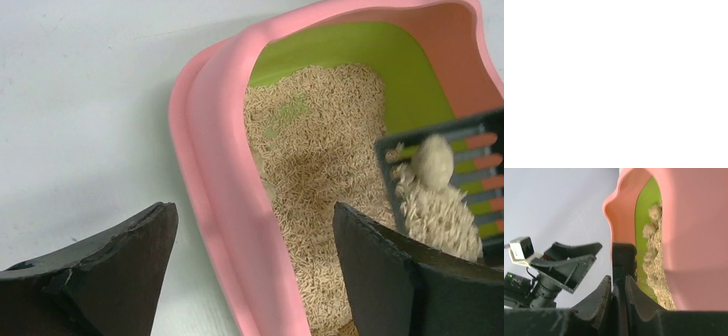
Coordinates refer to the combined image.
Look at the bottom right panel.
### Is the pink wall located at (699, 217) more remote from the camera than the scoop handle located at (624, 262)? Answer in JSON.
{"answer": false}

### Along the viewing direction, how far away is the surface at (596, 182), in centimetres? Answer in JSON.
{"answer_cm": 85.9}

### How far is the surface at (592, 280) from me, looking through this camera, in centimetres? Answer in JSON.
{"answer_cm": 85.1}

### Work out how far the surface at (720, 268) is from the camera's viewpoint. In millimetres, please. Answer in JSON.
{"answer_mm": 144}

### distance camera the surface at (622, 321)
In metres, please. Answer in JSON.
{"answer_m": 0.094}

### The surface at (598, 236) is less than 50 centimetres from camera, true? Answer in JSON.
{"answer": false}

